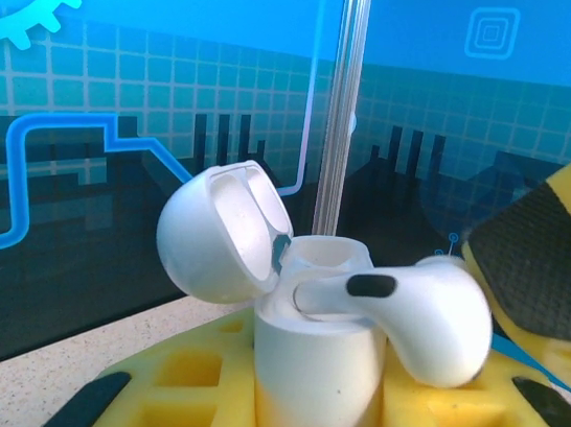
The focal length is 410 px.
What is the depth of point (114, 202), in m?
0.54
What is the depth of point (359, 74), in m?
0.79
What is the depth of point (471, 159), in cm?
67.9
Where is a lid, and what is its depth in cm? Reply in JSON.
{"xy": [224, 237], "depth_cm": 5.3}
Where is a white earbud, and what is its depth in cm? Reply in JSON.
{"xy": [429, 305], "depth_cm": 5.2}
